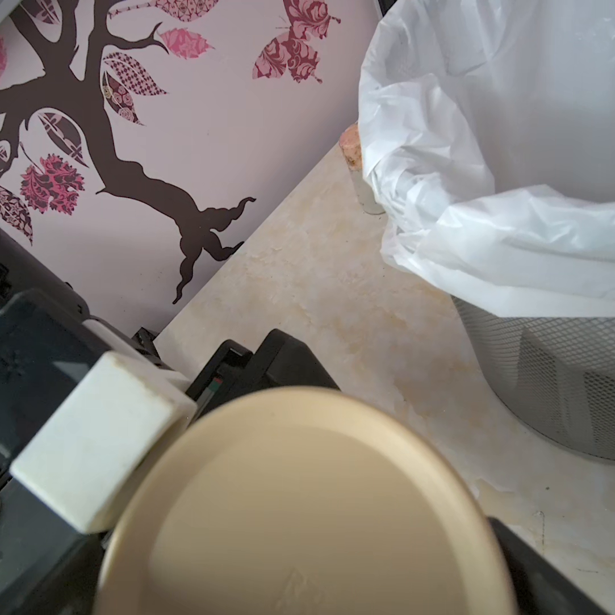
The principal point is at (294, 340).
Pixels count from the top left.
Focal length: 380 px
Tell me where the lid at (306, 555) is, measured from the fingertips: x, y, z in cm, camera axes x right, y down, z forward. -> (0.3, -1.0, -2.1)
